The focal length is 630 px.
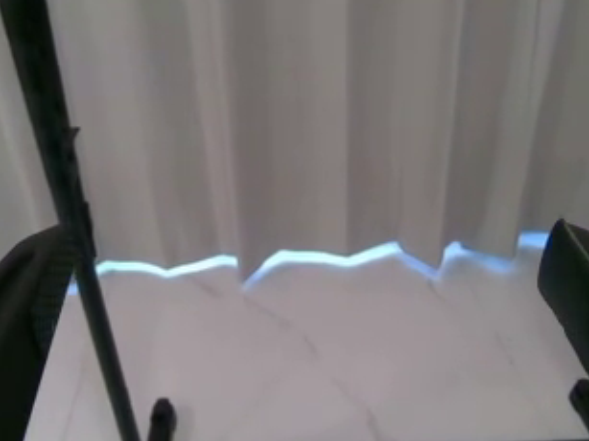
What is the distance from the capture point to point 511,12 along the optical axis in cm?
121.1

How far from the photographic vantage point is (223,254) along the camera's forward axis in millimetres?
1454

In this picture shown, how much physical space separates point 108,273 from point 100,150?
1.009 feet

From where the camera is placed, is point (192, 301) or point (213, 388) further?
point (192, 301)

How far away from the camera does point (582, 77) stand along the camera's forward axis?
1292mm

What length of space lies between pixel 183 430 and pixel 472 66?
0.877m

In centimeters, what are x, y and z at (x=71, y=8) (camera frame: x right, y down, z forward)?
(-42.0, -40.0, 117.5)

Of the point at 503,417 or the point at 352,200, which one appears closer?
the point at 503,417

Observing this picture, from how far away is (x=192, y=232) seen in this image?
4.686 feet

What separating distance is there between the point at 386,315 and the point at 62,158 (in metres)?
0.889

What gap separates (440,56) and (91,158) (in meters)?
0.735

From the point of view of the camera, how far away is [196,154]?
1.339 meters

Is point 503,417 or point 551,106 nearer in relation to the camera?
point 503,417

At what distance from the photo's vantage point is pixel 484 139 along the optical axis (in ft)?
4.370

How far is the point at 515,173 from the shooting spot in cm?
134.6

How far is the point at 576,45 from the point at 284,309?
77.9 centimetres

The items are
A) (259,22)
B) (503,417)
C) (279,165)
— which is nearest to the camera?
(503,417)

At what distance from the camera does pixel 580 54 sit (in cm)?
126.6

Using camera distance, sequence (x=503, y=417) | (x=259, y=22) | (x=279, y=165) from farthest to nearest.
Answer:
(x=279, y=165)
(x=259, y=22)
(x=503, y=417)

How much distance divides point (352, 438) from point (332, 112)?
64.1cm

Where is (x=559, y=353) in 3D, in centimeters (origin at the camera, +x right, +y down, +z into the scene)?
(50.1, 25.4, 119.6)

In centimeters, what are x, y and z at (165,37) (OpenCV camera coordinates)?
(-24.8, -35.2, 120.8)

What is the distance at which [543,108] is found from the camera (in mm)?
1299
